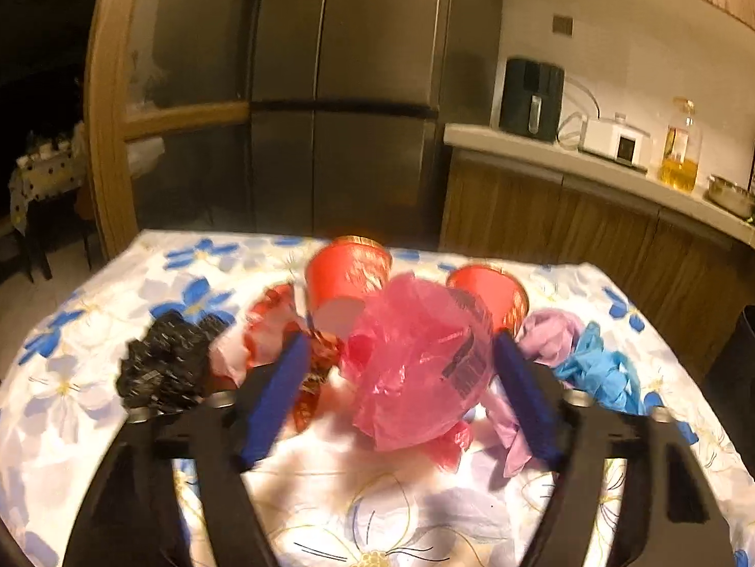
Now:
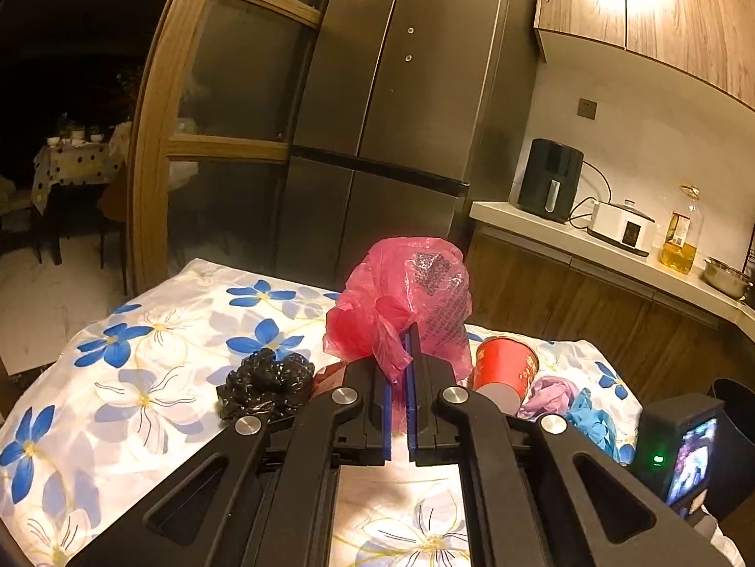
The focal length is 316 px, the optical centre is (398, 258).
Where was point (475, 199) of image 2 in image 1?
[448, 124]
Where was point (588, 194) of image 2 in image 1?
[574, 111]
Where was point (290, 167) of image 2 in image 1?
[252, 124]
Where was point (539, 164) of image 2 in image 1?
[517, 83]
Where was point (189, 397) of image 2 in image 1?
[104, 377]
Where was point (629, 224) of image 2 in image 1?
[622, 139]
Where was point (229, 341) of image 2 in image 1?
[153, 309]
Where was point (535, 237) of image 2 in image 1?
[519, 156]
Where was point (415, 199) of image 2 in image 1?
[381, 131]
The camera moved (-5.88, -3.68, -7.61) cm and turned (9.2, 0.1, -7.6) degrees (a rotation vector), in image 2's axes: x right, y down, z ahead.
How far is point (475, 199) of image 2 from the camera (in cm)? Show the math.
Match in image 1: (448, 124)
Lens distortion: too large to triangulate
Depth by eye ≈ 95.2 cm
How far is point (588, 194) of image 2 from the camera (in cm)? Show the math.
Match in image 1: (574, 111)
Lens distortion: too large to triangulate
Depth by eye ≈ 119.3 cm
